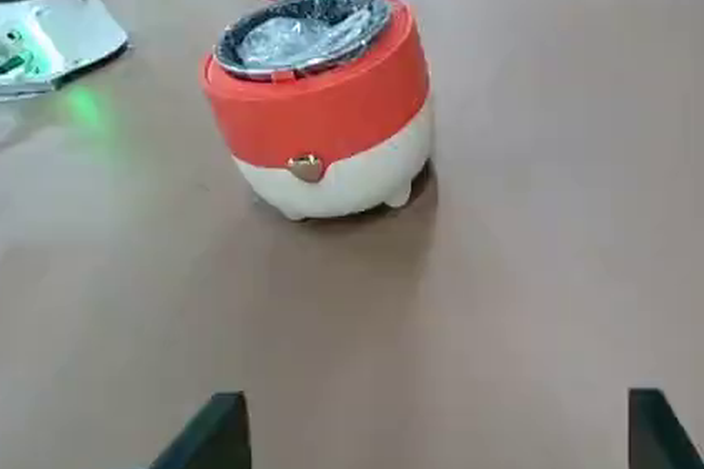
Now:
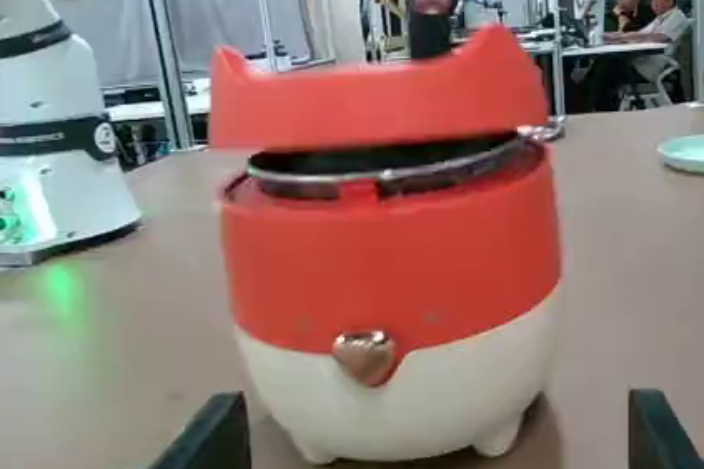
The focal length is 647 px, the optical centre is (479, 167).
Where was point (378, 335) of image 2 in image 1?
[311, 157]
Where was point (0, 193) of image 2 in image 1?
[9, 35]
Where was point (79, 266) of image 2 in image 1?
[94, 90]
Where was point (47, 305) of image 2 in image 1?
[79, 123]
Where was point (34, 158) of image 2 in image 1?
[26, 2]
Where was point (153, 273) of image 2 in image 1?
[155, 90]
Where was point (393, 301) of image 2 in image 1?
[316, 138]
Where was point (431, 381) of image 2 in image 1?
[348, 175]
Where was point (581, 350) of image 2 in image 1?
[461, 133]
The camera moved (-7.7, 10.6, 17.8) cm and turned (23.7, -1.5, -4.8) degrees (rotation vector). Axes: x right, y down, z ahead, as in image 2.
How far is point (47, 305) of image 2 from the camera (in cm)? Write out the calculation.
In image 1: (79, 123)
Lens distortion: small
Corrected for the turn = (79, 123) rotated by (-23.7, 1.5, 4.8) degrees = (77, 363)
Parallax in y = 363 - 305 = 58 px
Pixels from centre = 363 - 167 = 196 px
Depth = (focal length * move down - pixels from centre * move ahead) / parallax = (647 * 10.6 - 196 * 17.8) / 58 = (6858.2 - 3488.8) / 58 = 3369.4 / 58 = 58.1 cm
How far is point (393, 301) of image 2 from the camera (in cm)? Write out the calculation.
In image 1: (316, 138)
Lens distortion: small
Corrected for the turn = (316, 138) rotated by (-23.7, 1.5, 4.8) degrees = (315, 402)
Parallax in y = 402 - 301 = 101 px
Pixels from centre = 402 - 167 = 235 px
Depth = (focal length * move down - pixels from centre * move ahead) / parallax = (647 * 10.6 - 235 * 17.8) / 101 = (6858.2 - 4183) / 101 = 2675.2 / 101 = 26.5 cm
